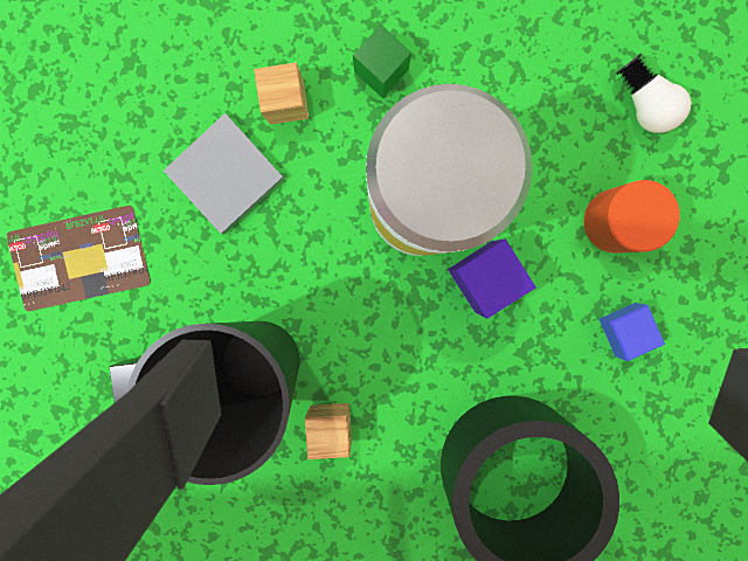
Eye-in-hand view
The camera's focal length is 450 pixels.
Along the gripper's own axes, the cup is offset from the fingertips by 11.1 centimetres left, 12.0 centimetres down and 16.3 centimetres forward.
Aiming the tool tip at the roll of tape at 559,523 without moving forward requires 9.5 centimetres right and 19.1 centimetres down.
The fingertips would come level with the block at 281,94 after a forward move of 20.7 centimetres.
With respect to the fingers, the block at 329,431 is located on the left.
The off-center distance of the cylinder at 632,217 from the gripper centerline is 12.8 centimetres right.
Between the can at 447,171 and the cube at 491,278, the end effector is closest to the can.
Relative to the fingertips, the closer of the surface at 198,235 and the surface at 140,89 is the surface at 198,235.
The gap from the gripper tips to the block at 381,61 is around 23.0 centimetres.
